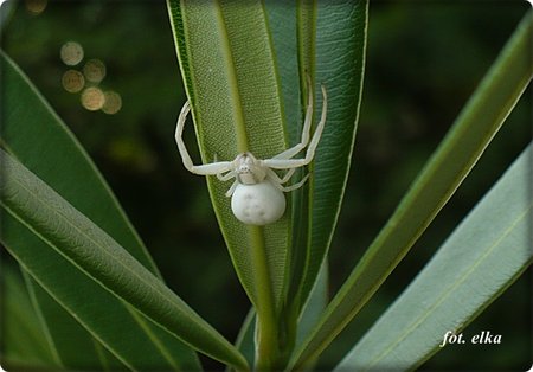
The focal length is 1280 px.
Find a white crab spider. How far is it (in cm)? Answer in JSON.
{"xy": [258, 172], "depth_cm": 18.3}
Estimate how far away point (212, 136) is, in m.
0.17
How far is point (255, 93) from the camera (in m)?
0.17
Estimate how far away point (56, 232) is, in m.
0.16
